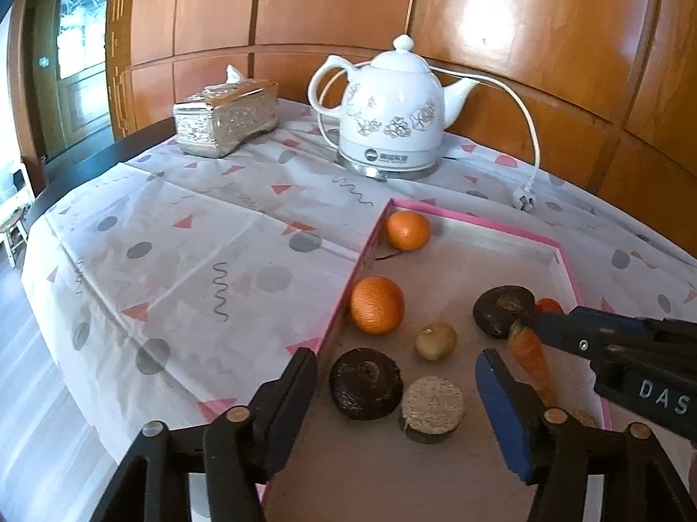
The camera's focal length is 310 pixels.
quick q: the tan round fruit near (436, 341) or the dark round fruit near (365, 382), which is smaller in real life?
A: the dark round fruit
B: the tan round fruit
B
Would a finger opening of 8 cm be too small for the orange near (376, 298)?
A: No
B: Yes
A
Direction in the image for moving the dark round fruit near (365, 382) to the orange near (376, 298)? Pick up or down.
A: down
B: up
B
